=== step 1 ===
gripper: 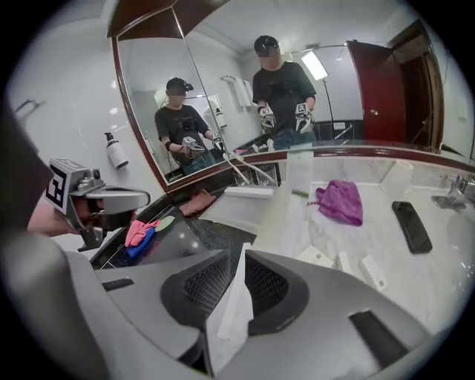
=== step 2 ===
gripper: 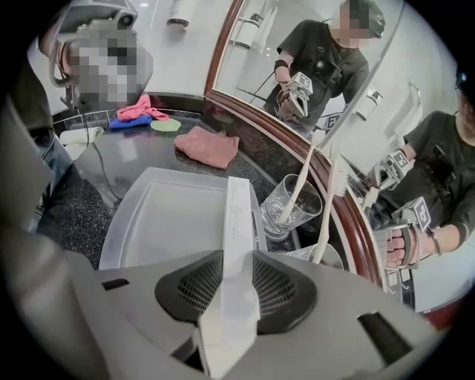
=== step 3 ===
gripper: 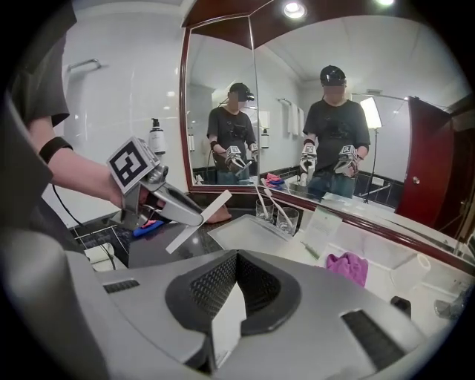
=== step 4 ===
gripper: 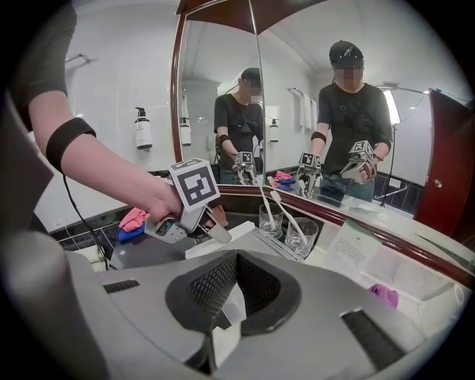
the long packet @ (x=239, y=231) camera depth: 0.309 m
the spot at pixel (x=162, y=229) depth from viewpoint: 0.173 m
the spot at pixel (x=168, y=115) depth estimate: 0.381 m
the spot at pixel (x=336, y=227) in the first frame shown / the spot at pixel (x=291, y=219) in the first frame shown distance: 0.121 m
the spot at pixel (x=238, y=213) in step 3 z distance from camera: 0.558 m
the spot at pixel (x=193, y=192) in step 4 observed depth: 0.166 m
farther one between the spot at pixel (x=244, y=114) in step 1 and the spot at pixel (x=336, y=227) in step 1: the spot at pixel (x=244, y=114) in step 1
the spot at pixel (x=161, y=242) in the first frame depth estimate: 0.364 m
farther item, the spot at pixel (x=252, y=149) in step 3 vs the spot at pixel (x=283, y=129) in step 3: the spot at pixel (x=283, y=129) in step 3
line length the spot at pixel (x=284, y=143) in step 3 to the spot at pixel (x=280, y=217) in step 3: 1.043 m
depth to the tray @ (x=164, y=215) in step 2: 0.118 m
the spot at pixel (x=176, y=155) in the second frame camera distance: 0.245 m
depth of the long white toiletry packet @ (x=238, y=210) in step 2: 0.131 m
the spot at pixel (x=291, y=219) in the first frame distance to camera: 0.293 m
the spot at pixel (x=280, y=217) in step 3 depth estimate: 0.411 m
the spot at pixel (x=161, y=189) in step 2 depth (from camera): 0.135 m
